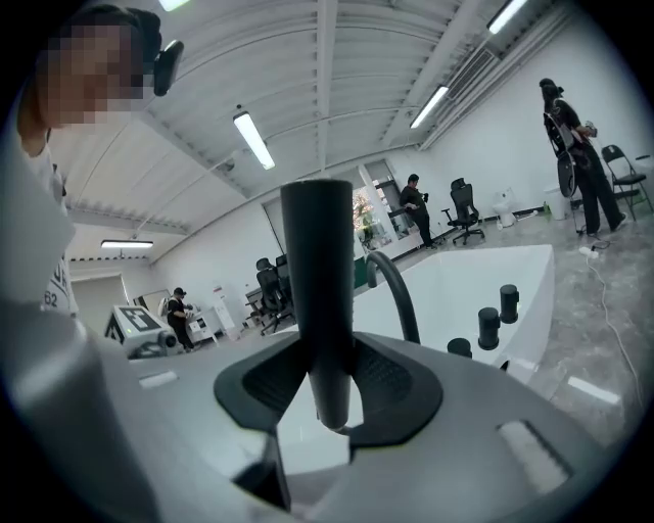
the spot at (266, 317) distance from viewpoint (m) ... 2.96
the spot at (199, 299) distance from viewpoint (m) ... 3.20
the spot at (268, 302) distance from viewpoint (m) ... 2.19
